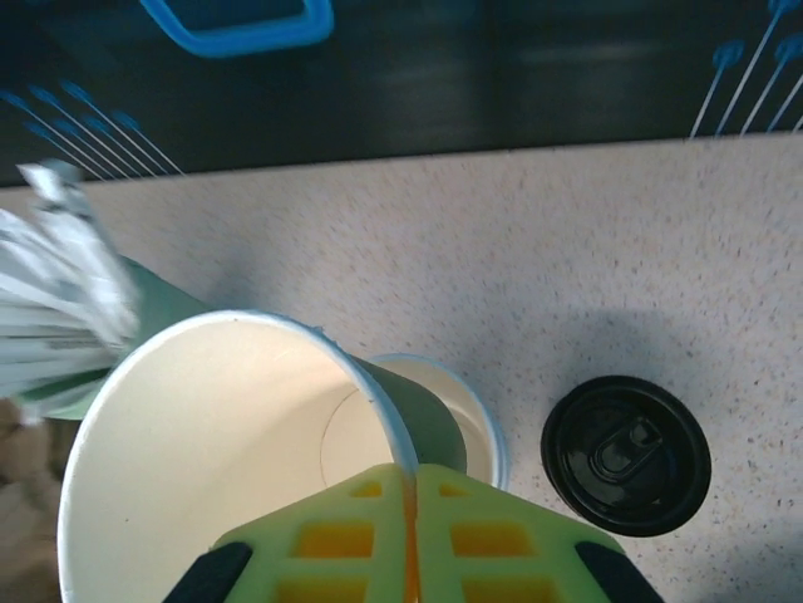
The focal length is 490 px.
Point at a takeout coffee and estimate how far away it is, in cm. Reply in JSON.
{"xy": [626, 456], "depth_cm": 29.8}
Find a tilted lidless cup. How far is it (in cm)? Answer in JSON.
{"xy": [240, 454], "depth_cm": 15.1}
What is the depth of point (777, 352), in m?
0.340
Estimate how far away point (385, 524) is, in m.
0.068
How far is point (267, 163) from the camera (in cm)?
50.6
